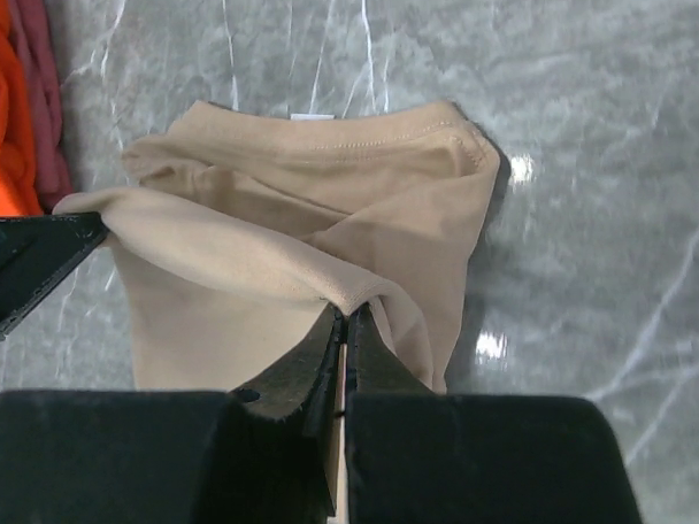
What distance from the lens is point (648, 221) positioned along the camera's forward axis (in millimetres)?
180

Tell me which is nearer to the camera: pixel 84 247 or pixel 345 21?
pixel 345 21

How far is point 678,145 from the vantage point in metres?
0.171

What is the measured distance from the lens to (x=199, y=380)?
31.0cm

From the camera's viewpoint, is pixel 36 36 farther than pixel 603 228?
Yes

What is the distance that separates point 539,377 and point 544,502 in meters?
0.205

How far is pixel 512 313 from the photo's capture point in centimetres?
21.6

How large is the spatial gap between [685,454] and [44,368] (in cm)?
55.0

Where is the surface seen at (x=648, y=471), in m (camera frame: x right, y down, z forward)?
(0.133, 0.093, 0.195)

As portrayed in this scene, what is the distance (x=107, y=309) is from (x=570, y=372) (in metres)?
0.370

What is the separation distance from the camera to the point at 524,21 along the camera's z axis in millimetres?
193

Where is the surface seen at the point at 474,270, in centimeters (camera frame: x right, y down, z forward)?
(6.2, 0.4, 22.3)

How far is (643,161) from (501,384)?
0.395ft

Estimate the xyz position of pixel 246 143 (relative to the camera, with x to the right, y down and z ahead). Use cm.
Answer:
(-6.2, -7.2, 27.5)

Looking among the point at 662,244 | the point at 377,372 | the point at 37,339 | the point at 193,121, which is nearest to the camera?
the point at 377,372

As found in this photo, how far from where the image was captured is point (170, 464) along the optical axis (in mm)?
31

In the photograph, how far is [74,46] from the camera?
367 millimetres

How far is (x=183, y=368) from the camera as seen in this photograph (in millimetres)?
313

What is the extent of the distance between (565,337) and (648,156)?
0.279 feet

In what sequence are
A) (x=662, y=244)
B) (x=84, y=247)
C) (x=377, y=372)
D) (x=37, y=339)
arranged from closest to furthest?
(x=377, y=372) < (x=662, y=244) < (x=84, y=247) < (x=37, y=339)

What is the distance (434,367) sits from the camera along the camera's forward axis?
219 mm

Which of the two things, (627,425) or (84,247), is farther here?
(84,247)

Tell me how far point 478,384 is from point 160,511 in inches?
8.70
